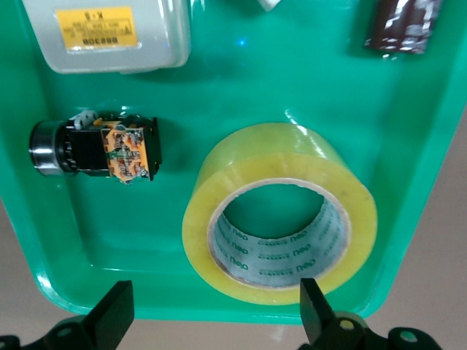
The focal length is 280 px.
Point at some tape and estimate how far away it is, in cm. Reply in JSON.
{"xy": [282, 215], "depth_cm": 21.3}
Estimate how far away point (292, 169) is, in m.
0.141
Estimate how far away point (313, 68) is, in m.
0.164
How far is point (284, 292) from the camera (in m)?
0.183
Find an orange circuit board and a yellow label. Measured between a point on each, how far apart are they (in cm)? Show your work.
Orange circuit board: pixel (128, 152), depth ≈ 16.0 cm
Yellow label: pixel (109, 36), depth ≈ 11.3 cm
Gap in the image plane ≈ 4.4 cm
Depth gap = 16.0 − 11.3 = 4.7 cm
Total distance = √(gap in the image plane² + depth gap²) = √(4.4² + 4.7²) = 6.4 cm
